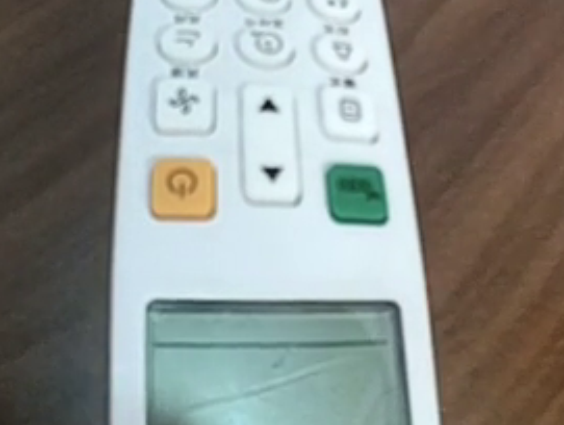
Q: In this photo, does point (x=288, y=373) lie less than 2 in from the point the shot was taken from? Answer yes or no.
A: no
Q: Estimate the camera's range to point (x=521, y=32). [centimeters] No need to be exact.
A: I'd say 21 cm.
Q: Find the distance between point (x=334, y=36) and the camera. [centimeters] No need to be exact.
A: Somewhere near 12 cm.
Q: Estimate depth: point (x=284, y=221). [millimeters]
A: It's about 101 mm away.
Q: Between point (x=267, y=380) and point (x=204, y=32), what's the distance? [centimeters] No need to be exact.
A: ~6 cm
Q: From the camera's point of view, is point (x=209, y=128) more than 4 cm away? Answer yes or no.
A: yes
